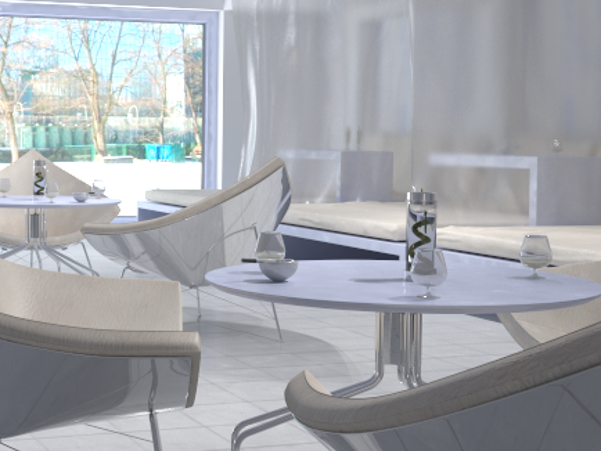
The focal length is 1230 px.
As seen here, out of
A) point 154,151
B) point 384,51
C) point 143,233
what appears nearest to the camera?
point 143,233

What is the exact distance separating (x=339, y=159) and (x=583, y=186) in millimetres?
2200

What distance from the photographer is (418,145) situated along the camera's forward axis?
6.31 m

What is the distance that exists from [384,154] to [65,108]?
15.5 ft

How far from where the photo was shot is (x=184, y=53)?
12.9 m

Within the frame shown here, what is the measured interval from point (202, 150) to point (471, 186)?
17.2 ft

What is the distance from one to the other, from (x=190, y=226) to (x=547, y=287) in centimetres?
252

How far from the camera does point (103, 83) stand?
41.0ft

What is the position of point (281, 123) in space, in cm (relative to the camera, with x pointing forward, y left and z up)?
(838, 13, 69)

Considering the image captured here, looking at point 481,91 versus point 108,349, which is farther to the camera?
point 481,91

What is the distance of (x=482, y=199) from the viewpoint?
6484 mm

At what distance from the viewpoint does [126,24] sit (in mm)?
12561

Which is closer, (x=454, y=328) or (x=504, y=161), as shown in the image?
(x=454, y=328)

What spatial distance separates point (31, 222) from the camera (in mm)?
5651

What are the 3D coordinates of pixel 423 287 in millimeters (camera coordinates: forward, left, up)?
(2524, -243, -123)

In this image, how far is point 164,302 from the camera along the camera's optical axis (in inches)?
119

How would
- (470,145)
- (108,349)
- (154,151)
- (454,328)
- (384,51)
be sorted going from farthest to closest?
1. (154,151)
2. (384,51)
3. (470,145)
4. (454,328)
5. (108,349)

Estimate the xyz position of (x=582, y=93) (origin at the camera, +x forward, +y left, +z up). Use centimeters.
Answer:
(670, -147, 70)

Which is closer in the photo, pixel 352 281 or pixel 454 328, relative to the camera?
pixel 352 281

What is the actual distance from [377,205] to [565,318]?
4702mm

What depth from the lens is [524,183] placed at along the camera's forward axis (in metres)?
6.58

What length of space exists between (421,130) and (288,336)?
1.60 meters

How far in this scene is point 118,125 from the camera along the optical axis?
12607mm
